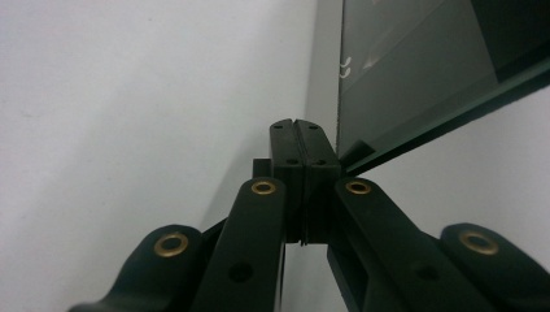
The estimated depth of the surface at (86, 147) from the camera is 11.5 cm.
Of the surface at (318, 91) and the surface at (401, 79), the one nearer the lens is the surface at (401, 79).
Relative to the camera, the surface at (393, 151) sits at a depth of 7.0 cm.
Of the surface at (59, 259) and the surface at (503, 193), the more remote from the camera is the surface at (503, 193).
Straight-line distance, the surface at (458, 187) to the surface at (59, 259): 16.8 cm.
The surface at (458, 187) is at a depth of 13.3 cm.
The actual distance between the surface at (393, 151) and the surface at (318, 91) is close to 8.1 cm.
